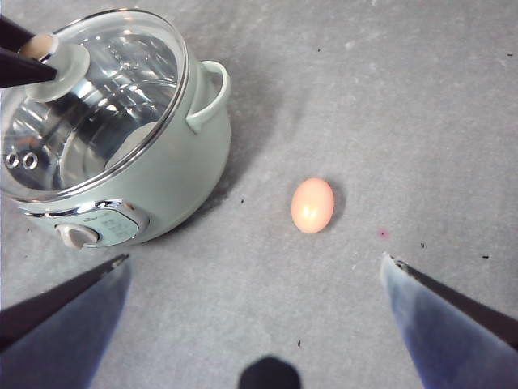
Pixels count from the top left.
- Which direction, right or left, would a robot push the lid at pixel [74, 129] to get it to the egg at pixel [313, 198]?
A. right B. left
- A
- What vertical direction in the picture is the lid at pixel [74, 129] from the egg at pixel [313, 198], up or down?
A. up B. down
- A
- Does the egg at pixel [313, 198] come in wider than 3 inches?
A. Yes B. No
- B
